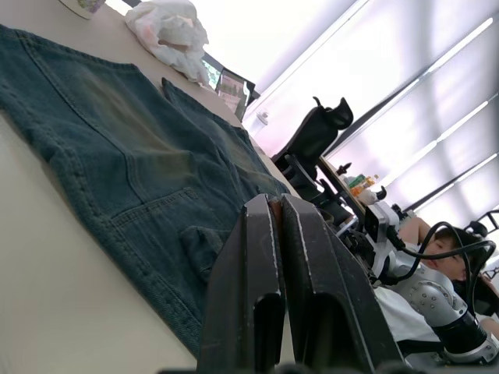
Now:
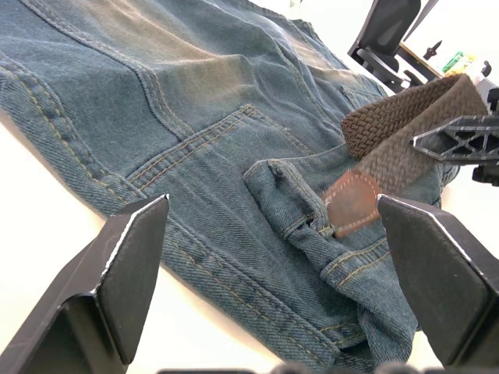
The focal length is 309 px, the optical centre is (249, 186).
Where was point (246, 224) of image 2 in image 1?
[174, 262]
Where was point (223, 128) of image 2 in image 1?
[170, 201]
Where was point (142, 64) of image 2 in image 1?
[127, 149]
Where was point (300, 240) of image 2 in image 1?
[206, 276]
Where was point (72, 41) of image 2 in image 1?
[85, 125]
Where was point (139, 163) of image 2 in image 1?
[118, 212]
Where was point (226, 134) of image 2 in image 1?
[171, 205]
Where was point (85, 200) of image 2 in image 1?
[86, 227]
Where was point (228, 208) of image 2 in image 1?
[165, 250]
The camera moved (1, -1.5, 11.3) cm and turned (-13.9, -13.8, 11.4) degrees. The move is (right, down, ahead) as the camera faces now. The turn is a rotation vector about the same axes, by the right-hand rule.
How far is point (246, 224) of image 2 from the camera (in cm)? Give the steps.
Match in image 1: (174, 262)
Lens distortion: small
Without the rotation = (174, 262) rotated by (13.9, 13.8, -11.4) degrees = (259, 190)
Disparity in y = 190 - 224 = -34 px
Pixels from centre = 190 - 186 = 4 px
Depth = (focal length * move down - pixels from centre * move ahead) / disparity = (309 * (-1.5) - 4 * 11.3) / (-34) = (-463.5 - 45.2) / (-34) = -508.7 / (-34) = 15.0 cm
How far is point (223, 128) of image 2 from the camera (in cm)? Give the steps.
Match in image 1: (170, 201)
Lens distortion: small
Without the rotation = (170, 201) rotated by (13.9, 13.8, -11.4) degrees = (242, 134)
Disparity in x = 242 - 223 = 19 px
Pixels from centre = 242 - 249 = -7 px
Depth = (focal length * move right - pixels from centre * move ahead) / disparity = (309 * 1 - (-7) * 11.3) / 19 = (309 - (-79.1)) / 19 = 388.1 / 19 = 20.4 cm
